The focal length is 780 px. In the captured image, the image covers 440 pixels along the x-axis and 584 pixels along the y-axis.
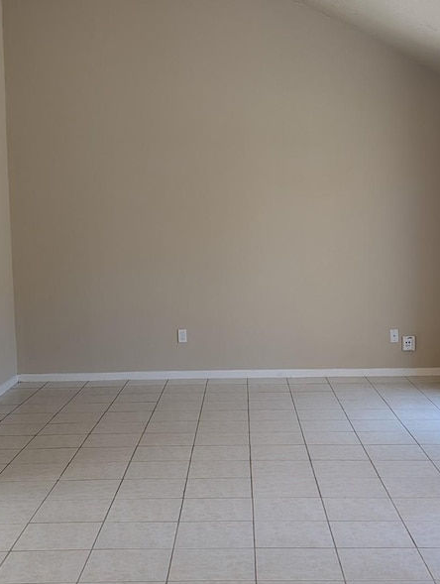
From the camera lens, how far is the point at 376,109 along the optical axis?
590cm

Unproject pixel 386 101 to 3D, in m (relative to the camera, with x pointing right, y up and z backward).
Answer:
(1.25, 1.42, -5.89)

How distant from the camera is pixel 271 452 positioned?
420 cm

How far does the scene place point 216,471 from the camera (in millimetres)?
3904

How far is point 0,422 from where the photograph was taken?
493 centimetres

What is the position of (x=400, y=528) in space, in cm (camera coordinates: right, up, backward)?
(74, -97, -314)

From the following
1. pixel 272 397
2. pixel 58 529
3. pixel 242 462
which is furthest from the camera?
pixel 272 397

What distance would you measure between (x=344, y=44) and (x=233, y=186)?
1321 mm

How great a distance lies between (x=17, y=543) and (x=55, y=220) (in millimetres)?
3334

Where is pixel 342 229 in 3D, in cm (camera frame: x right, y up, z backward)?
(93, 47, -597)

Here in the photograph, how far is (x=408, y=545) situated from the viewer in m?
2.97

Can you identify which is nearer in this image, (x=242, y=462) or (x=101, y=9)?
(x=242, y=462)

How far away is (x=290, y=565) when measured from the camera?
2.81m

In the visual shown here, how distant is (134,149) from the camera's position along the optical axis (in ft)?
19.5

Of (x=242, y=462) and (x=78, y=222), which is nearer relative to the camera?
(x=242, y=462)

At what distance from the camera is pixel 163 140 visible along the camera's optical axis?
234 inches

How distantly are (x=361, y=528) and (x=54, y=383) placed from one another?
3465mm

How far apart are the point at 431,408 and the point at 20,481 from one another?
105 inches

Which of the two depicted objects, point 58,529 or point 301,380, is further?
point 301,380

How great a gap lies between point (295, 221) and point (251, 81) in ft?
3.57

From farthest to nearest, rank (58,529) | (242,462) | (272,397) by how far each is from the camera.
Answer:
(272,397) > (242,462) > (58,529)

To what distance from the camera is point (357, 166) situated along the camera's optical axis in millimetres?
5941

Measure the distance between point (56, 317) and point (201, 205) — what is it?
1.41 metres
